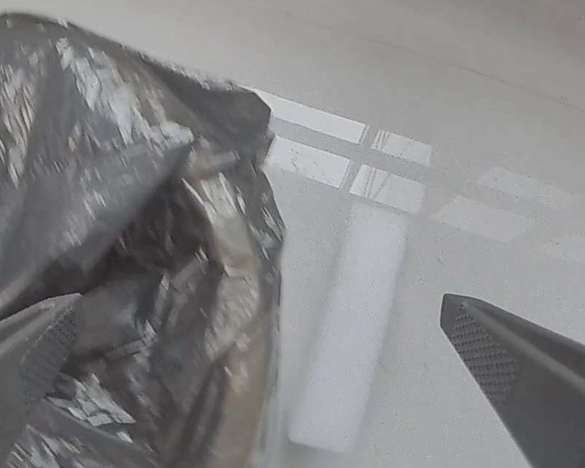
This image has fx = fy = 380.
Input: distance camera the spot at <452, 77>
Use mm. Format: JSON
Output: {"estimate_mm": 430}
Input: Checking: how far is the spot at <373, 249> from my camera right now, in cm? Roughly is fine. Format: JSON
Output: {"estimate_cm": 37}
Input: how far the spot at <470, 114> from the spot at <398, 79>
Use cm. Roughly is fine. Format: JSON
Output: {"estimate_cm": 10}
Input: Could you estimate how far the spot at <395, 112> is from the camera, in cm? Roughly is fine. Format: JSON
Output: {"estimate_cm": 41}
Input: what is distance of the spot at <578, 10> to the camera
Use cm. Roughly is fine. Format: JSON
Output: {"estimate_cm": 48}
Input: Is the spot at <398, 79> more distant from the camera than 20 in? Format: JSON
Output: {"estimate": false}
